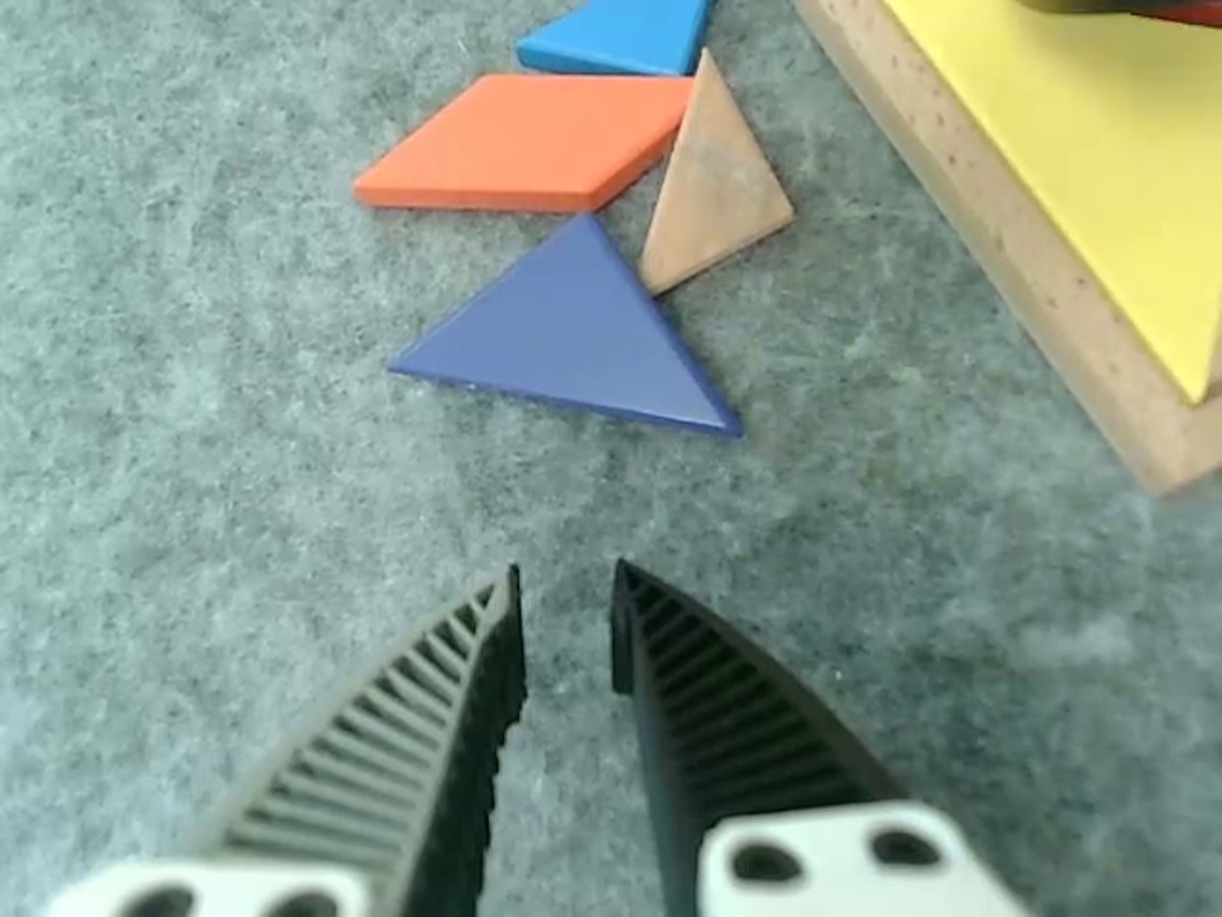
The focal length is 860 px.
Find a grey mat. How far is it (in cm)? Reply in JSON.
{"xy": [193, 480], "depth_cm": 17.2}
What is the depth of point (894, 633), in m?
0.144
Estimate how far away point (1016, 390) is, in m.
0.151
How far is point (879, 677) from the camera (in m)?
0.143
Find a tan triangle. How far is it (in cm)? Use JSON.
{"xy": [716, 182], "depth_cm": 15.8}
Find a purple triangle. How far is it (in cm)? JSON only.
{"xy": [564, 335], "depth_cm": 15.5}
